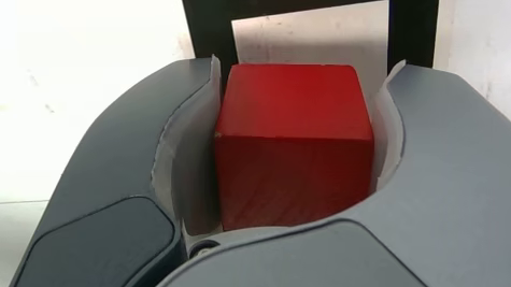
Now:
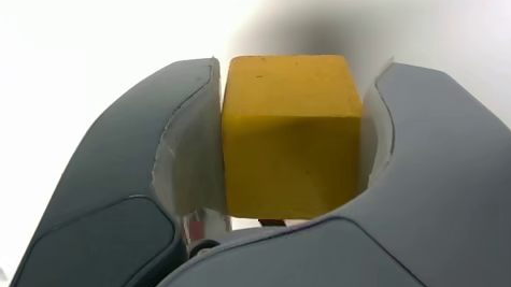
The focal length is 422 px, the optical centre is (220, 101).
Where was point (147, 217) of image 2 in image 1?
on the gripper
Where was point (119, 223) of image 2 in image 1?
on the gripper
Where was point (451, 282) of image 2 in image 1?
on the gripper
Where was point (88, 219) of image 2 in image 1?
on the gripper
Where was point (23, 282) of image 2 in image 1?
on the gripper
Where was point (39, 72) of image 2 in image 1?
out of view
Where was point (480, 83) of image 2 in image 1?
out of view
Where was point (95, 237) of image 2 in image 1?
on the gripper
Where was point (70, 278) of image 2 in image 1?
on the gripper
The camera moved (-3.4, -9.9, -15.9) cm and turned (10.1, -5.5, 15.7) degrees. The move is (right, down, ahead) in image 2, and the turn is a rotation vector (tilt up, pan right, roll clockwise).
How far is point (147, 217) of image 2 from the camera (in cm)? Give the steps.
Match in image 1: it moves with the camera, so can't triangulate
Depth: about 7.2 cm
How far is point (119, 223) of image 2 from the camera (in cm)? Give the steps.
Match in image 1: it moves with the camera, so can't triangulate
Depth: about 7.1 cm
